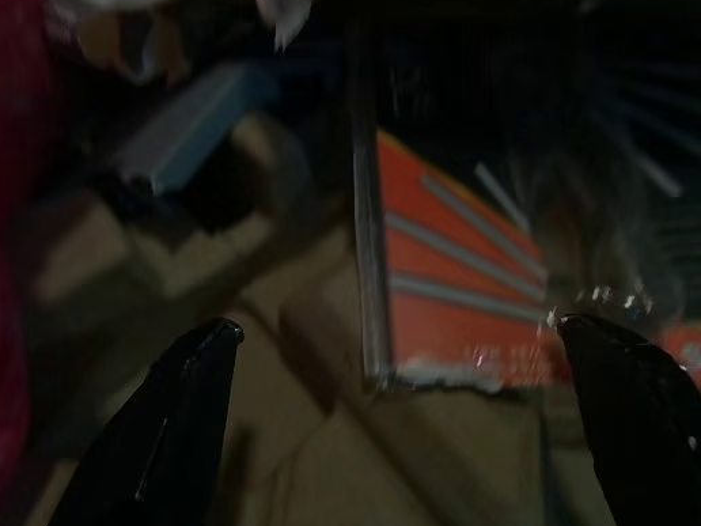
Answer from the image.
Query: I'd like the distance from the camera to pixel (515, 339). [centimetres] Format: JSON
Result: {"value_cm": 12.8}
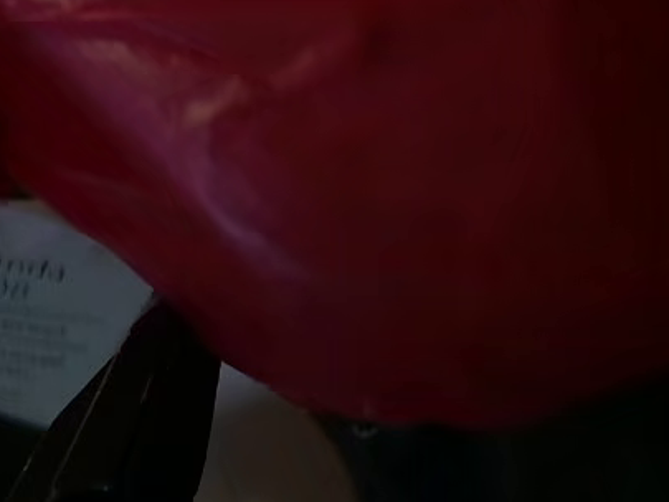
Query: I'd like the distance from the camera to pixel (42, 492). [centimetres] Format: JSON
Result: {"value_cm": 7.0}
